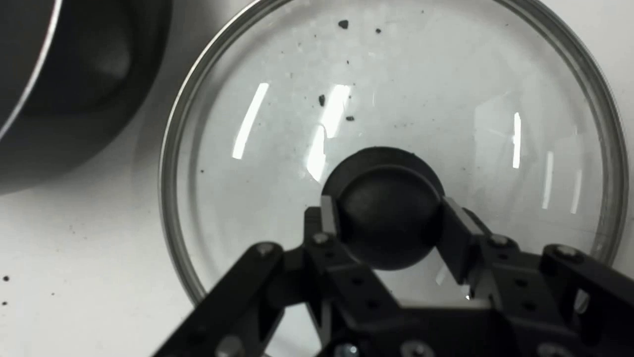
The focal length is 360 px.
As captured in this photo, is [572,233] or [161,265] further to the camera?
[161,265]

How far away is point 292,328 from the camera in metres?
0.252

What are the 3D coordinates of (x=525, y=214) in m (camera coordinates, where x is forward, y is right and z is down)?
(0.222, 0.127, 0.022)

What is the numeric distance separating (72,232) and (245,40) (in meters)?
0.179

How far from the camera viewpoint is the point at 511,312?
3.39 inches

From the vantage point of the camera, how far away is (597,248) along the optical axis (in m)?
0.198

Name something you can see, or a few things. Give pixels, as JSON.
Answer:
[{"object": "glass lid", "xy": [431, 98]}]

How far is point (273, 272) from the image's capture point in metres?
0.107

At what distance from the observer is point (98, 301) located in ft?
0.861

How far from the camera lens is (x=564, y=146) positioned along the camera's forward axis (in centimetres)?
21.4

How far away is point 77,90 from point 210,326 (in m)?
0.121

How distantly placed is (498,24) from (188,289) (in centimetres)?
24.1

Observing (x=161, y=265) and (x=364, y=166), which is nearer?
(x=364, y=166)

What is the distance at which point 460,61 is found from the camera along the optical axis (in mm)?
214

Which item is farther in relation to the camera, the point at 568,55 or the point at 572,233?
the point at 572,233

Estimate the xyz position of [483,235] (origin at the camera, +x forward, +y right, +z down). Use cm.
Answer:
(13.1, 6.0, 2.0)

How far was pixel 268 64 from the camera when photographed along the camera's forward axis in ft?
0.737

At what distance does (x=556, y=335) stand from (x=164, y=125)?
23.1cm
